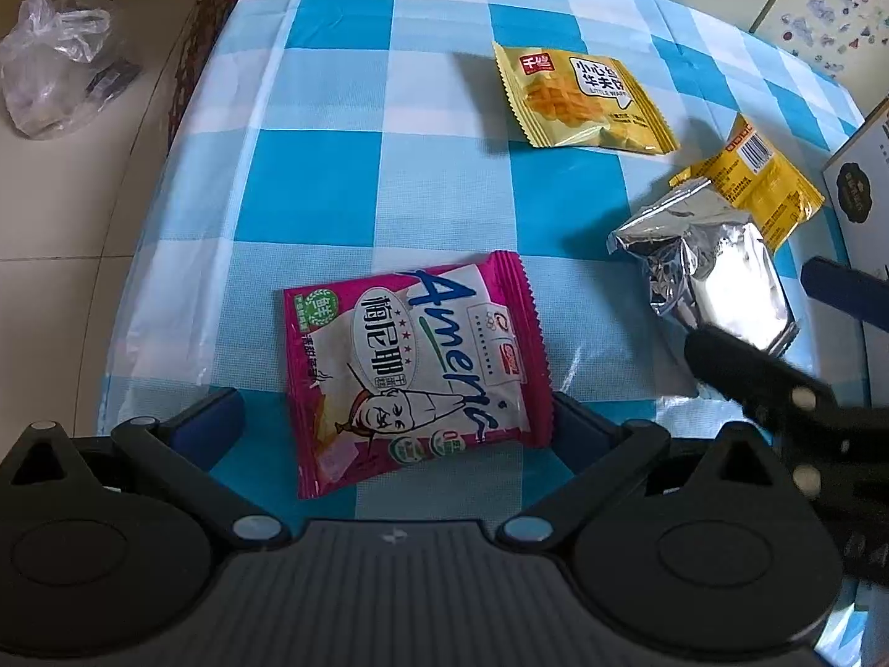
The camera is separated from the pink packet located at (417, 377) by 14cm.
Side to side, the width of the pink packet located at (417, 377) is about 8cm.
